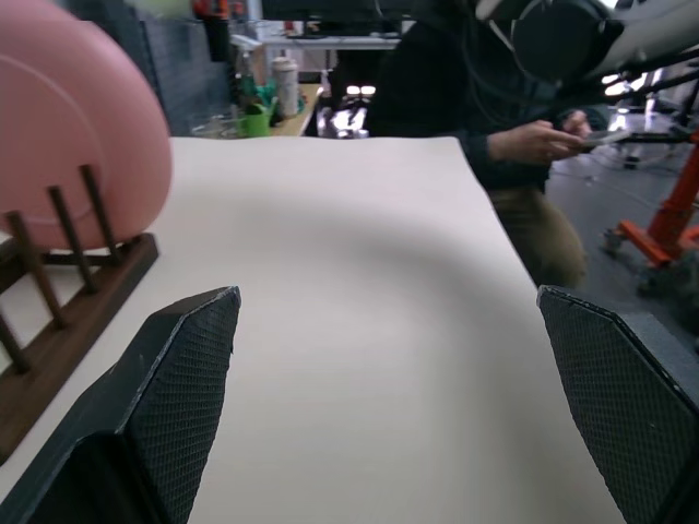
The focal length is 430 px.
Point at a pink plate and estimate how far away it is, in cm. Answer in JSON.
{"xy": [79, 106], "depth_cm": 27.6}
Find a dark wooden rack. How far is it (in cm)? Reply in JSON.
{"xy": [42, 366], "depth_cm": 24.1}
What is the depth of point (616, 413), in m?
0.073
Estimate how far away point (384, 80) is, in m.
0.925
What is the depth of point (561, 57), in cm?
28.4
